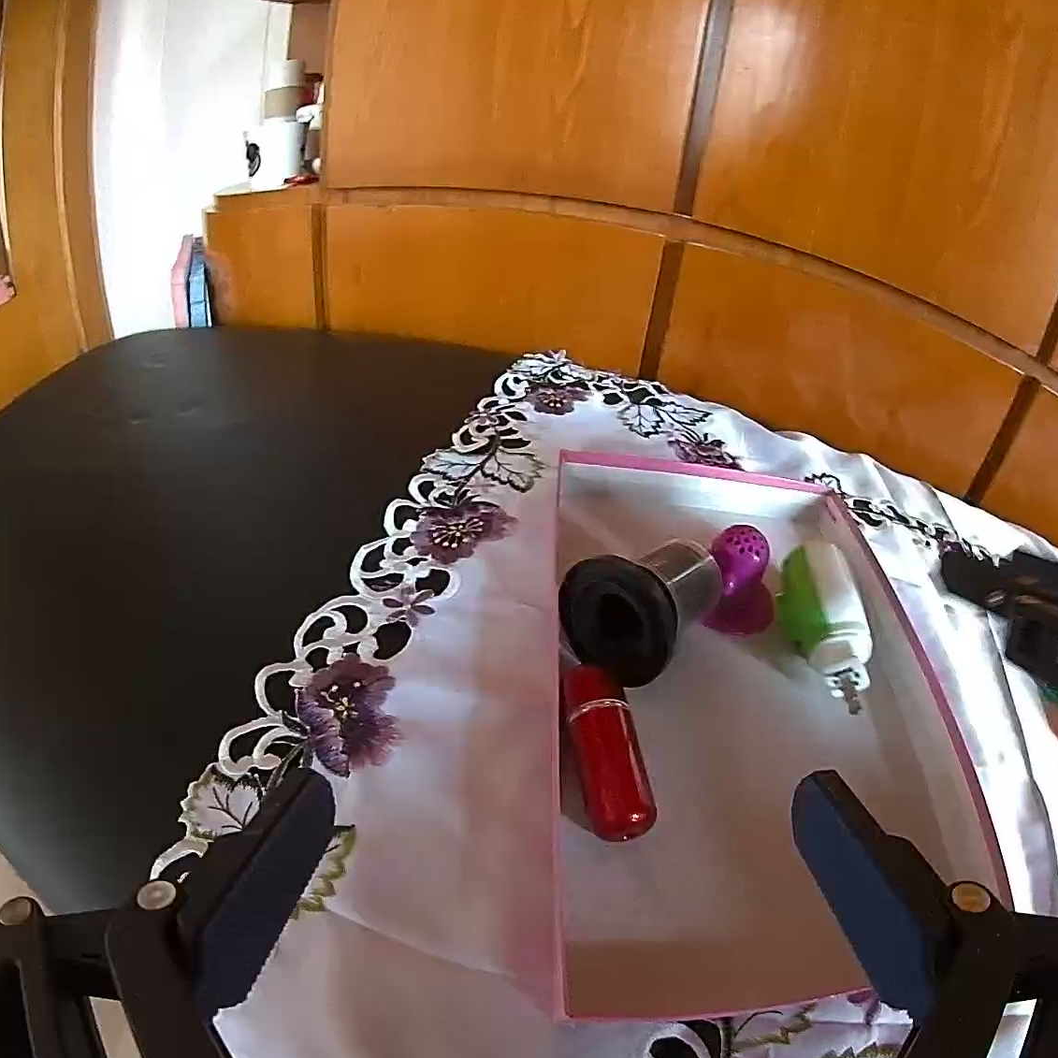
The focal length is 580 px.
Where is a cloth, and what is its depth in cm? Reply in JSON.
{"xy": [397, 1023], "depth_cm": 15.1}
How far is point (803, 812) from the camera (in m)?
0.102
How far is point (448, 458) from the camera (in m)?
0.381
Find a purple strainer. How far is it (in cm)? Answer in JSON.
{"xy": [745, 609], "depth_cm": 28.9}
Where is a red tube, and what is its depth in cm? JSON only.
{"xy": [600, 723], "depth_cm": 21.7}
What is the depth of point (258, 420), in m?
0.409
